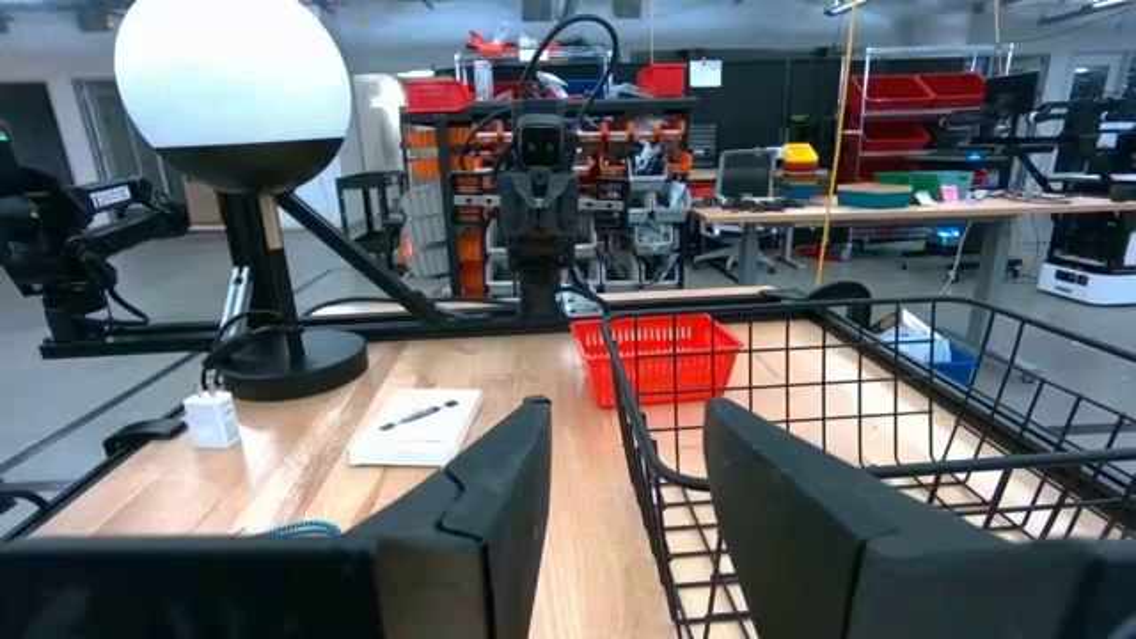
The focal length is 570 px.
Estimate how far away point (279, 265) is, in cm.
61.6
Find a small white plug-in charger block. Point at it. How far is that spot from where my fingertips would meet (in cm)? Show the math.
Where the fingertips would meet: at (625, 418), depth ≈ 10.9 cm
Small white plug-in charger block: at (210, 410), depth ≈ 48.5 cm
Forward = object depth − fingertip depth = 48.5 − 10.9 = 37.6 cm
Right of the fingertips ≈ -31.7 cm
Down from the fingertips ≈ 5.8 cm
Total distance = √(forward² + right² + down²) = √(37.6² + (-31.7)² + 5.8²) = 49.5 cm
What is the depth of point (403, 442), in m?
0.468
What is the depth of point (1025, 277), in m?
3.898
